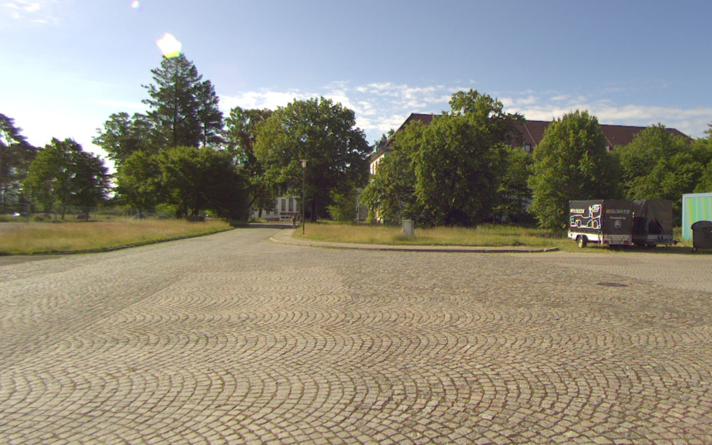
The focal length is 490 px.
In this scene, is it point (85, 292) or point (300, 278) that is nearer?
point (85, 292)

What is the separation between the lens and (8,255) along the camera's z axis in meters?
17.9

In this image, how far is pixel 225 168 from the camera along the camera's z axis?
238 feet

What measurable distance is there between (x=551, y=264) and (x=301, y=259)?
772 cm

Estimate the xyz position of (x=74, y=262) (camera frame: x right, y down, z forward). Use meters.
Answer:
(-8.49, 1.16, 15.66)

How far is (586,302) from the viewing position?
26.8 feet

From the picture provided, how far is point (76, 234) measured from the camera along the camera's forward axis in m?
26.6

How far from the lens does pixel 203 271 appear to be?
41.7ft

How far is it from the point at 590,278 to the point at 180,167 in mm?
68544

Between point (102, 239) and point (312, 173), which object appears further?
point (312, 173)

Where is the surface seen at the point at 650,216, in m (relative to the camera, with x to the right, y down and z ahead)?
(14.42, -0.27, 22.72)

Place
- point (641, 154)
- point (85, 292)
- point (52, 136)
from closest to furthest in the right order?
1. point (85, 292)
2. point (641, 154)
3. point (52, 136)

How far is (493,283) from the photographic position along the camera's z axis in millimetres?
10527

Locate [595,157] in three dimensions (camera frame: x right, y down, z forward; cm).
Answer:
(2366, -617, 4615)

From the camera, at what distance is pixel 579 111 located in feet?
161

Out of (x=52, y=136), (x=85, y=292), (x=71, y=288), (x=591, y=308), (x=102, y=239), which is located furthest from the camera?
(x=52, y=136)

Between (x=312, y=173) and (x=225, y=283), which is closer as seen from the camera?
(x=225, y=283)

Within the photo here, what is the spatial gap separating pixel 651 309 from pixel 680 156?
68581mm

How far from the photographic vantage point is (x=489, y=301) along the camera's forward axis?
27.6 feet

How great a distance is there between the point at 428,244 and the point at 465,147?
19270mm

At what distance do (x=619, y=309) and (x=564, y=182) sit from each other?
4755 centimetres

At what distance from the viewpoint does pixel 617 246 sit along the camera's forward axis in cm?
2272

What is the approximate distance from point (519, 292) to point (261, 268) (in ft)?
22.8
